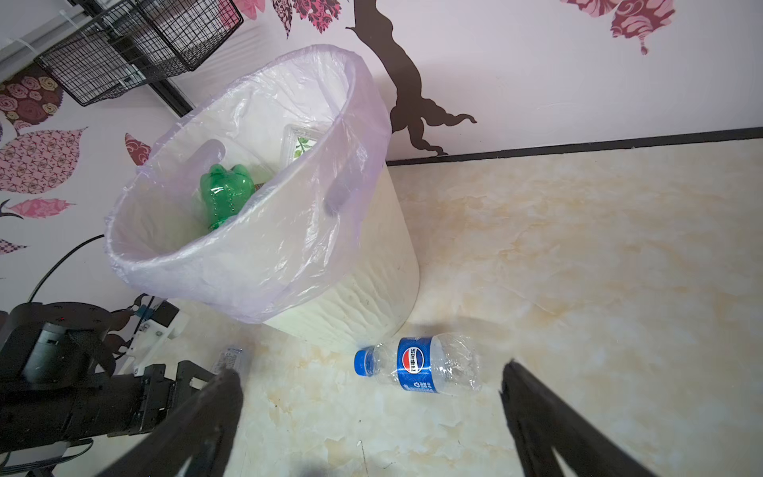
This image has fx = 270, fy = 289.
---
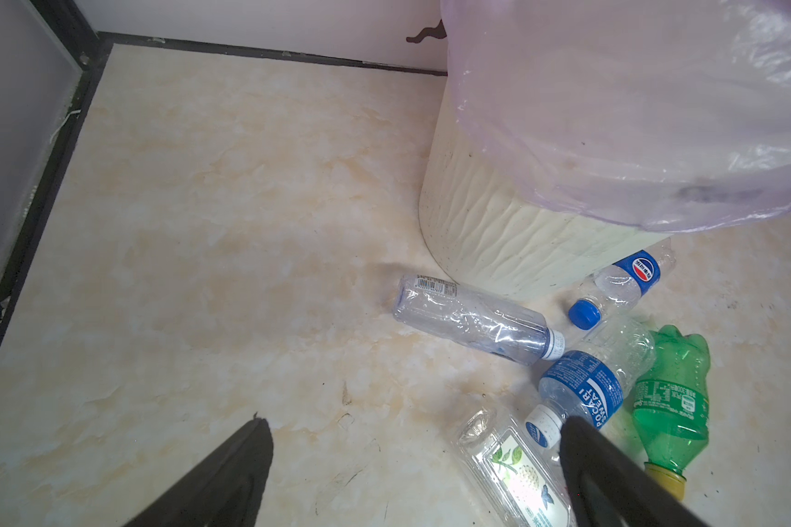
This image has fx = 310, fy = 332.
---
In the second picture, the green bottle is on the right.
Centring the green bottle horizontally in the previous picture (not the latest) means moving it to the right.
